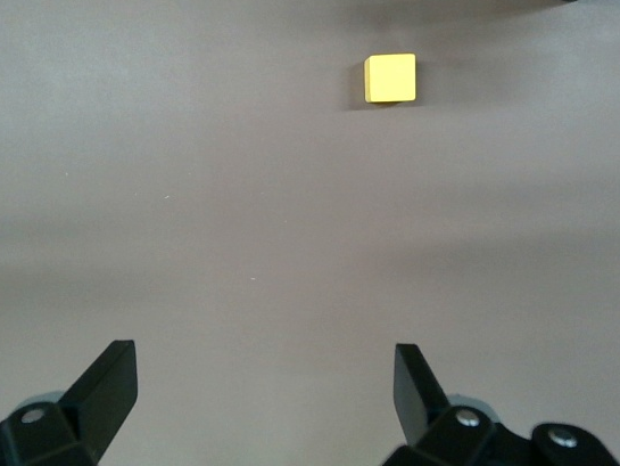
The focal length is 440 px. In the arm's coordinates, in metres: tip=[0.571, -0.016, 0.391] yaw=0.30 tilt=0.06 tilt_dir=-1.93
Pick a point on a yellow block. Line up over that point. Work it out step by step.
Yellow block: at (390, 73)
Going straight down, the gripper lands at: (298, 190)
Error right in the image: about 0.102 m
Error up in the image: about 0.135 m
Image right, in the arm's axes = (cos(yaw), sin(yaw)) = (cos(0.30), sin(0.30)) = (0.955, 0.296)
Image up, in the arm's axes = (-sin(yaw), cos(yaw)) = (-0.296, 0.955)
Move = error right * image right + error up * image up = 0.102 * (0.955, 0.296) + 0.135 * (-0.296, 0.955) = (0.057, 0.159) m
New position = tip + move = (0.571, -0.016) + (0.057, 0.159) = (0.628, 0.143) m
Length of the move = sqrt(0.057^2 + 0.159^2) = 0.169 m
Lined up to begin with (within 0.02 m)? 0.169 >= 0.02, so no
